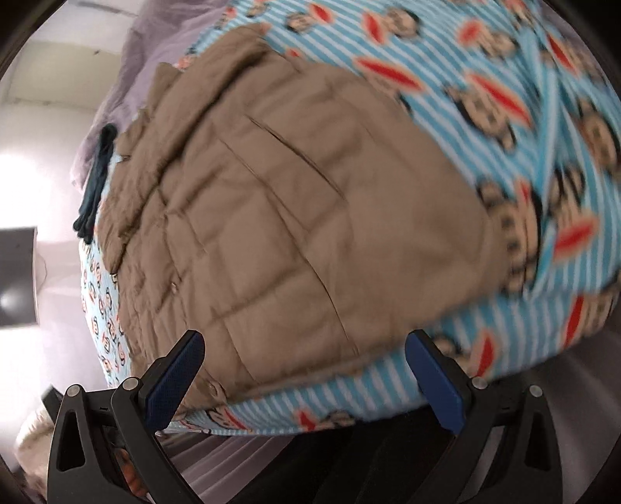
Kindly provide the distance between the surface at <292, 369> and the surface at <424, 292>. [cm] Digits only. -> 11
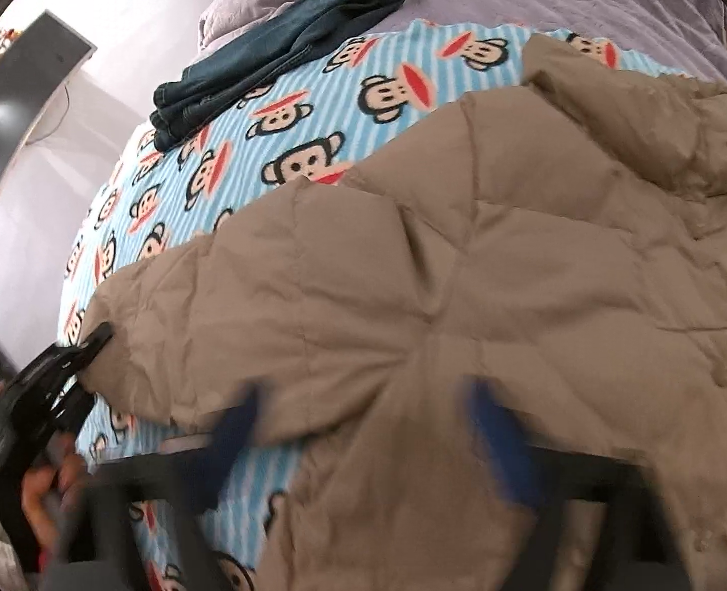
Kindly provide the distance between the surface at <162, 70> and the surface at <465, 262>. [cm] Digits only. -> 197
